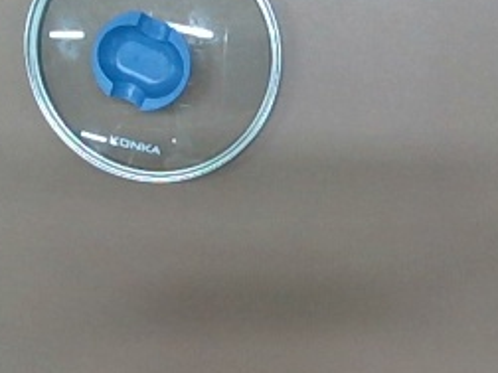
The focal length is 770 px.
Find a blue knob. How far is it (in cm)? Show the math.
Location: (139, 50)
Edges: (95, 40), (186, 80)
Span in pixels = √((186 - 95)² + (80 - 40)²) = 99 px
Actual span ≈ 6.0 cm
Distance from the camera = focal length · actual span / span in pixels = 770 · 6.0 / 99 = 46.7 cm
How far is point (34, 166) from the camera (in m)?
0.542
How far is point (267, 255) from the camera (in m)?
0.565
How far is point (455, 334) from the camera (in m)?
0.586
